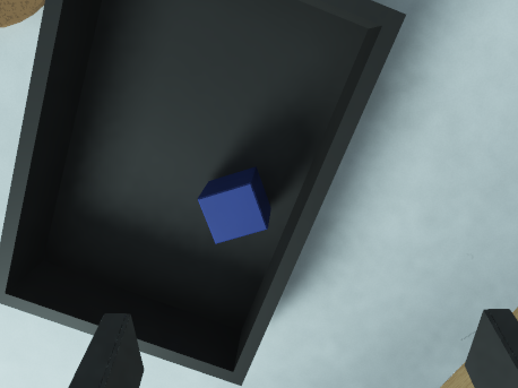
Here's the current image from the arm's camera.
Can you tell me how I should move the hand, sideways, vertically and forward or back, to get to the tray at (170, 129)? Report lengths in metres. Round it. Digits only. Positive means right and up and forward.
-0.06, 0.02, 0.11
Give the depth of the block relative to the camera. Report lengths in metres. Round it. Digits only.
0.19
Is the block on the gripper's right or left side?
left
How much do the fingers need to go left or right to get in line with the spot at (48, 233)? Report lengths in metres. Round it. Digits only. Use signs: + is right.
-0.13
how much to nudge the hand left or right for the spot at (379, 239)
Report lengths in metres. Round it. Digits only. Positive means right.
0.05
